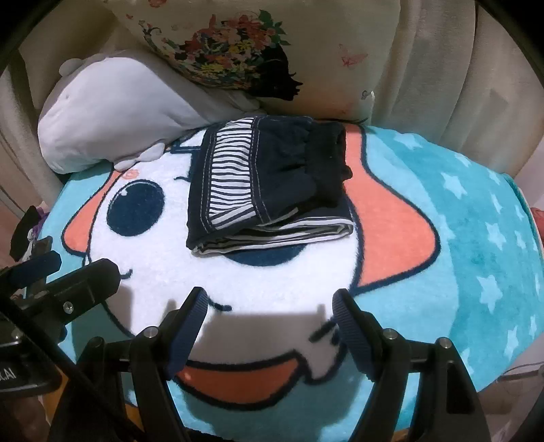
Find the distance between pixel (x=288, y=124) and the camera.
Depth: 7.8 inches.
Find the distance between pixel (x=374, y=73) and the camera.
Depth: 7.4 inches.
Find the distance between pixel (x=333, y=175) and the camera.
Depth: 6.9 inches.
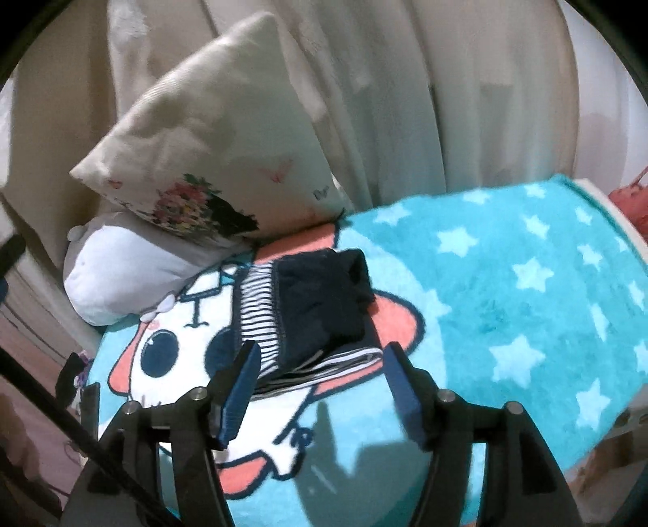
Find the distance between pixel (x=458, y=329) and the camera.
Depth: 8.6 inches.
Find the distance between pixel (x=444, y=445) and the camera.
Depth: 2.0 inches.
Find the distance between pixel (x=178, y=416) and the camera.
Depth: 2.4 inches.
